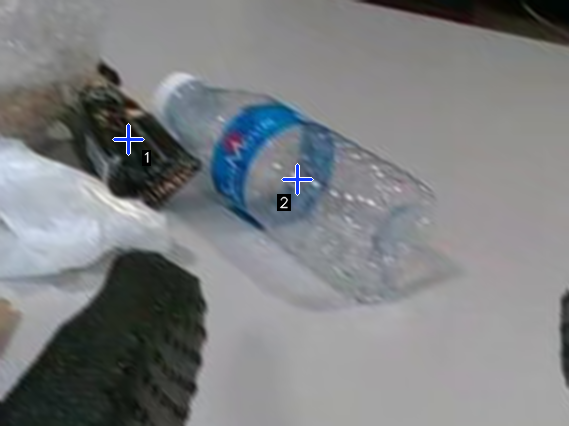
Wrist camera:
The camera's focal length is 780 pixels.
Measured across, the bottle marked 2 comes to two inches.
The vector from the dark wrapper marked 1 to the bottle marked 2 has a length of three inches.
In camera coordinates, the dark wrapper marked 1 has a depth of thirteen inches.
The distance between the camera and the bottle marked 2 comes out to twelve inches.
